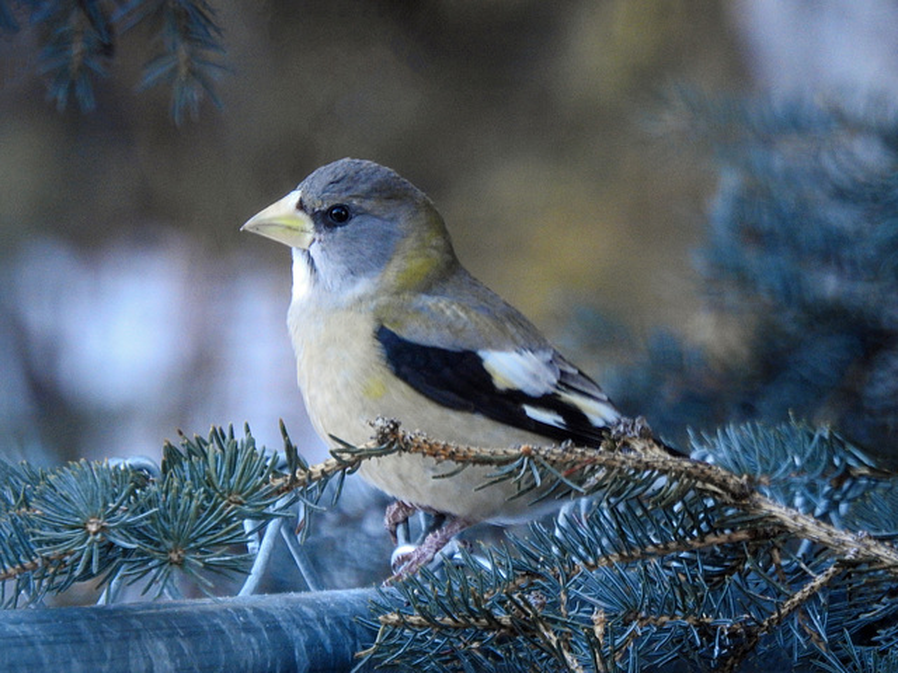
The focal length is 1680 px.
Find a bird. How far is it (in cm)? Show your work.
Location: (418, 347)
Opposite edges: (300, 184), (536, 515)
Span in pixels = √((536 − 300)² + (515 − 184)²) = 407 px
True span ≈ 12.1 cm
Depth = focal length × true span ÷ span in pixels = 1680 × 12.1 ÷ 407 = 49.9 cm
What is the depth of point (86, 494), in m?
0.338
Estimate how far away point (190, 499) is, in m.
0.337
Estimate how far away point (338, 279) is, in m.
0.531
